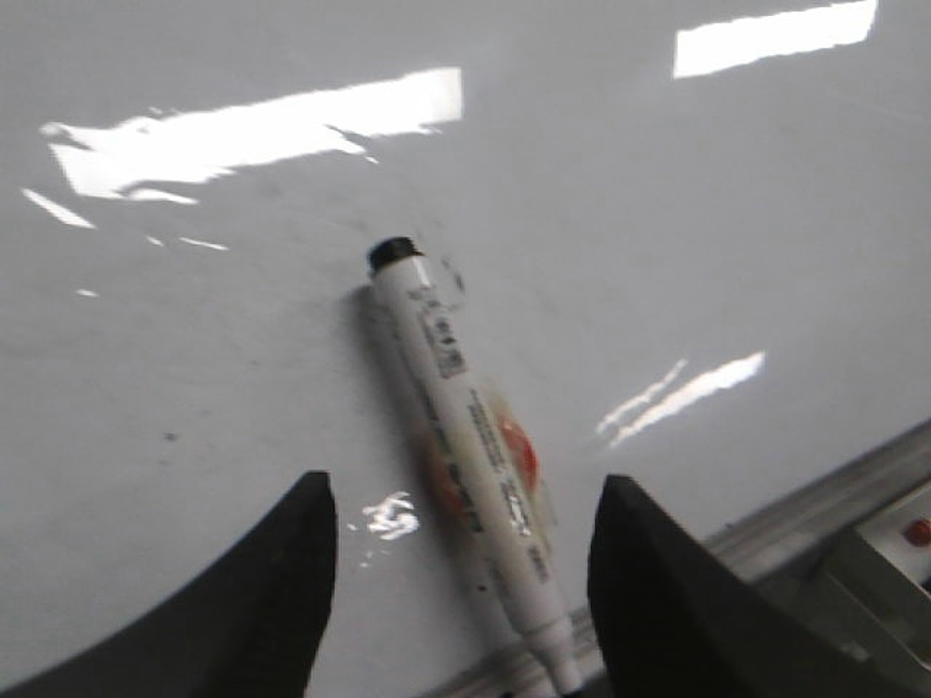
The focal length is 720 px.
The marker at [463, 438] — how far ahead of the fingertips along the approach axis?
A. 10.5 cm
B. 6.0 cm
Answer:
B
